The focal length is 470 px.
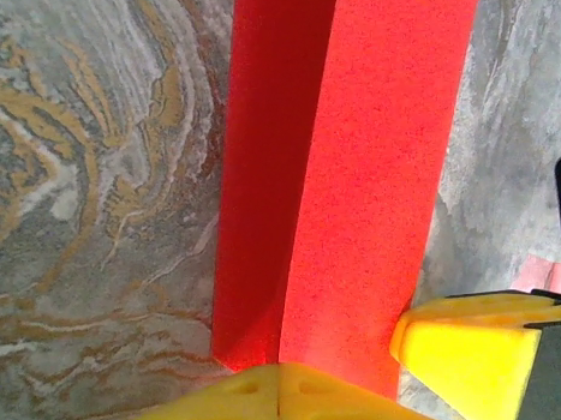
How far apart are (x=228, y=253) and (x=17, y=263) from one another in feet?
0.121

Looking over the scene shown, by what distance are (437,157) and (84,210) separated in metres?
0.112

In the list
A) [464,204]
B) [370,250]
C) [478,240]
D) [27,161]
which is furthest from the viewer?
[478,240]

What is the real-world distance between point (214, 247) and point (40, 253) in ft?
0.109

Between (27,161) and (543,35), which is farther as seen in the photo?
(543,35)

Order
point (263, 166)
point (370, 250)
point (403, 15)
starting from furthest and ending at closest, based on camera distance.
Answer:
point (370, 250) > point (403, 15) > point (263, 166)

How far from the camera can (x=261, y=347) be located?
0.305 feet

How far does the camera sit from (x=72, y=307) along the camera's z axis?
0.229 feet

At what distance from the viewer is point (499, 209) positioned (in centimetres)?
23.5

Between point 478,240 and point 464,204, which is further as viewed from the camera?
point 478,240

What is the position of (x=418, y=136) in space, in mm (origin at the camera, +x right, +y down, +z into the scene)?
(39, -21, 134)

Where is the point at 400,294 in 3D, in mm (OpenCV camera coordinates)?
(40, 28, 157)

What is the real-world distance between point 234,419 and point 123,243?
32mm

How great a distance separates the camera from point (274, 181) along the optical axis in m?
0.083

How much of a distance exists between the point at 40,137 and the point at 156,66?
2.1 centimetres

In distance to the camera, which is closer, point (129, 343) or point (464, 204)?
point (129, 343)

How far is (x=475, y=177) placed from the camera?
196 mm

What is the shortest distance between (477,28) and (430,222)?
0.070m

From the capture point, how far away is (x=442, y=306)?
0.174m

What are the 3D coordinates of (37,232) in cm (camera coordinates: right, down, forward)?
(-3.3, 0.3, 6.3)

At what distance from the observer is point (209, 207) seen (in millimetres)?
87

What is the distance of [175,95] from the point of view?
0.076 meters

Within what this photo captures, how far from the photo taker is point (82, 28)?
0.062 meters
